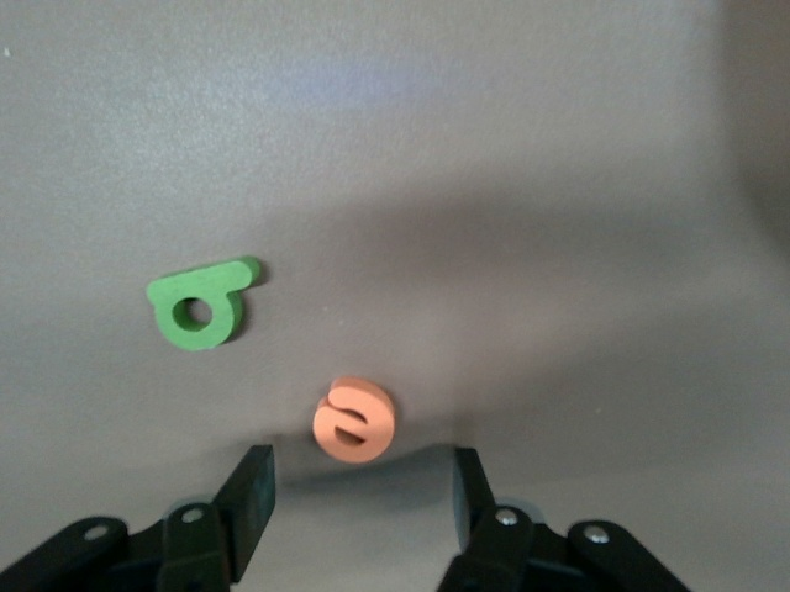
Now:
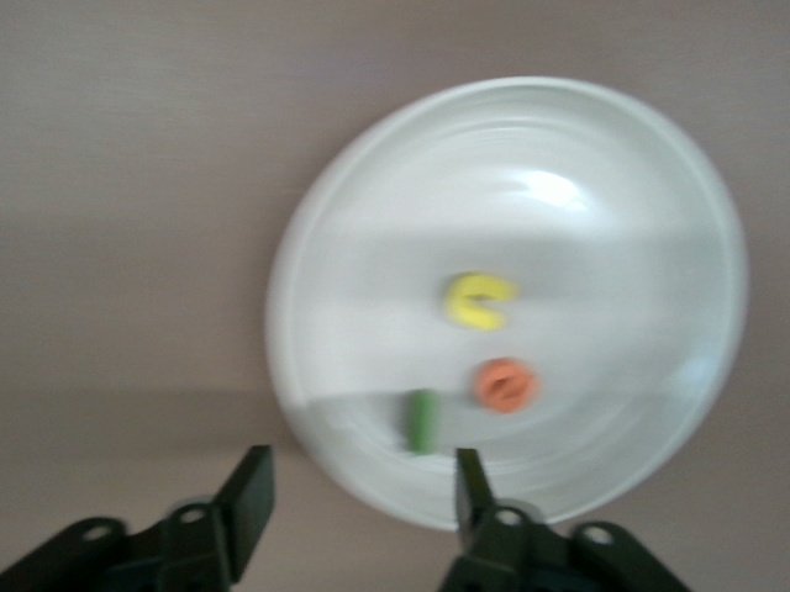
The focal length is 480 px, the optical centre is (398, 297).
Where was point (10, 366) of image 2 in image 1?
[375, 252]
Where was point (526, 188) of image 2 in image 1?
out of view
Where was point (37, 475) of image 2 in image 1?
[428, 416]
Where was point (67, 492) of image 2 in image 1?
[471, 434]
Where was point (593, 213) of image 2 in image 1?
out of view
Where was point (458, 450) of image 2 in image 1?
on the gripper
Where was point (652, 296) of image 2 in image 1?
out of view
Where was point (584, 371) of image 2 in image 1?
out of view
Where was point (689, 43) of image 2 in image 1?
out of view
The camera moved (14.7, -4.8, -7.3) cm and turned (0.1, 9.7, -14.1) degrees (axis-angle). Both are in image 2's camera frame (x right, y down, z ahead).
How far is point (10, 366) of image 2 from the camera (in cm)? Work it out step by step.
Same point in image 1: (375, 252)
Lens distortion: small
With the camera's turn undone = (375, 252) rotated by (-0.1, -9.7, 14.1) degrees = (305, 237)
Shift in x = 305 - 10 = 295 px
Pixels from centre = 305 - 398 = -93 px
Depth = (focal length * move right - pixels from centre * move ahead) / shift = (480 * 14.7 - (-93) * (-7.3)) / 295 = (7056 - 678.9) / 295 = 6377.1 / 295 = 21.6 cm
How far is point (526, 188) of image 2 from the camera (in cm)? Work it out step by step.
Same point in image 1: out of view, so can't triangulate
Estimated depth ~ 20.5 cm
